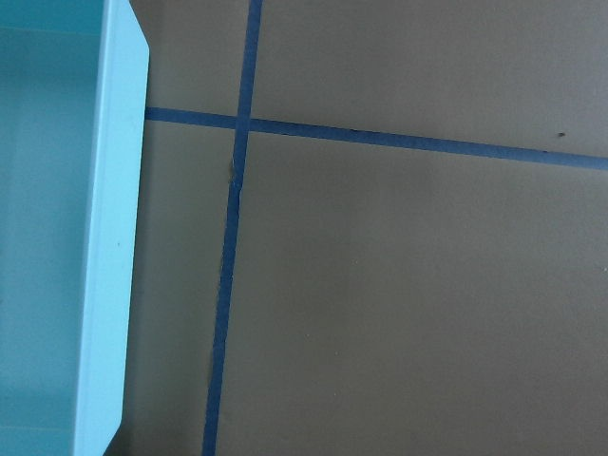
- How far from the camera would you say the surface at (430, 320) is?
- Its depth is about 14.0 inches.
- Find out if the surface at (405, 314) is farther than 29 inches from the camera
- nope
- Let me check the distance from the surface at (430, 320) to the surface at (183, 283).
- ~7.9 inches
